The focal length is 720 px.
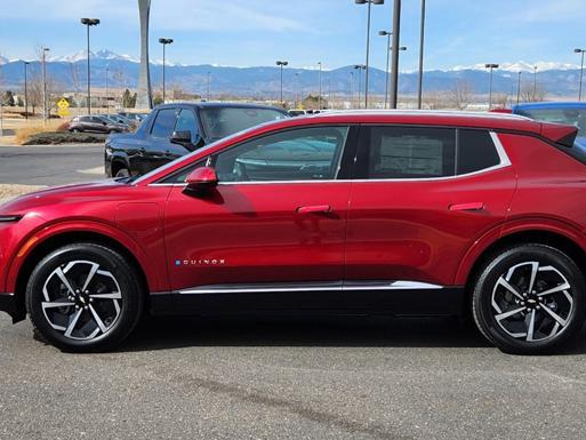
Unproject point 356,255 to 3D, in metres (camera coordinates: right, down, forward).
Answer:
(0.44, 0.24, 4.89)

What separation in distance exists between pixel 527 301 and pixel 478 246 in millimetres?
520

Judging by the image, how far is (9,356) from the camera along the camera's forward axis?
5.06m

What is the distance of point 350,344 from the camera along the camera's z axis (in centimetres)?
533

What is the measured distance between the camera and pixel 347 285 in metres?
4.94

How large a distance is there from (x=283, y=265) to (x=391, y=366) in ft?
3.24

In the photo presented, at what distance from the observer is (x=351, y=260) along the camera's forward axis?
4.90 m

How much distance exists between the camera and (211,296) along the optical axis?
498 cm

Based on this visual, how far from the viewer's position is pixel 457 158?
16.5ft

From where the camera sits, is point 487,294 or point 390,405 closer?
point 390,405

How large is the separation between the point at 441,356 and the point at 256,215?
5.38 ft

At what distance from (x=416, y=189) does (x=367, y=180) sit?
343 mm

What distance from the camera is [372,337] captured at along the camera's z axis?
217 inches

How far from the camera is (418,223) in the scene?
4873 mm

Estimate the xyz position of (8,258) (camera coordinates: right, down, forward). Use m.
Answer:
(-1.95, 0.27, 5.00)

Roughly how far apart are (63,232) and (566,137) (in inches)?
142

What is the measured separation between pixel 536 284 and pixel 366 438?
6.26ft

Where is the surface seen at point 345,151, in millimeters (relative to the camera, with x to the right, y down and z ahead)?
(369, -482, 5032)

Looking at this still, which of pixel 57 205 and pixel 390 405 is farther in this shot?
pixel 57 205

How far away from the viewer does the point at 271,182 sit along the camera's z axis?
4969 millimetres
